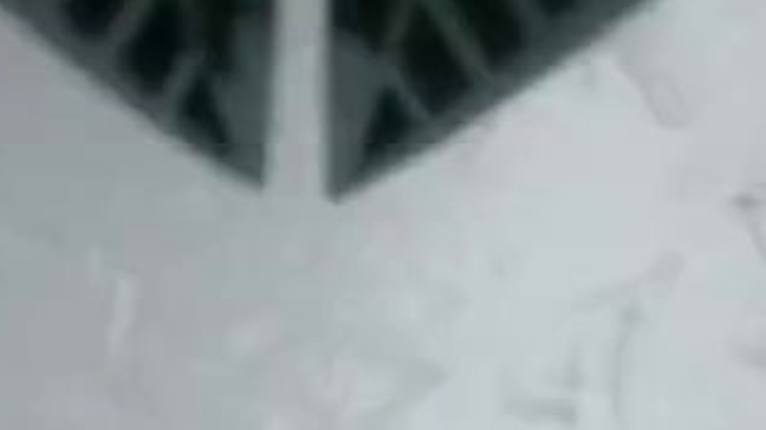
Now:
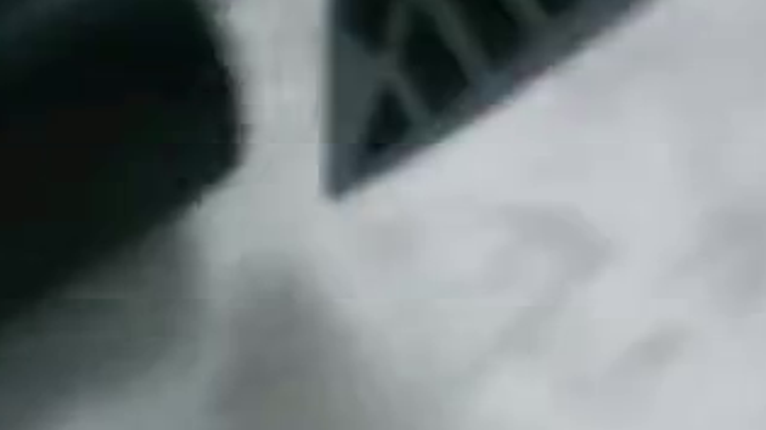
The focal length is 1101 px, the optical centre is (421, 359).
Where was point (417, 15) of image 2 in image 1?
on the gripper
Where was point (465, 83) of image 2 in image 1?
on the gripper
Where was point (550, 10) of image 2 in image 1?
on the gripper
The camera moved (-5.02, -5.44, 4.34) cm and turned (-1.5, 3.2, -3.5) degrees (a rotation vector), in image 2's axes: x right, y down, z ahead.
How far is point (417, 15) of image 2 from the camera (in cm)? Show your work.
Same point in image 1: it moves with the camera, so can't triangulate
Depth by eye ≈ 8.2 cm
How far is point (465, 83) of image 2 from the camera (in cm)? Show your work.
Same point in image 1: it moves with the camera, so can't triangulate
Depth by eye ≈ 8.6 cm
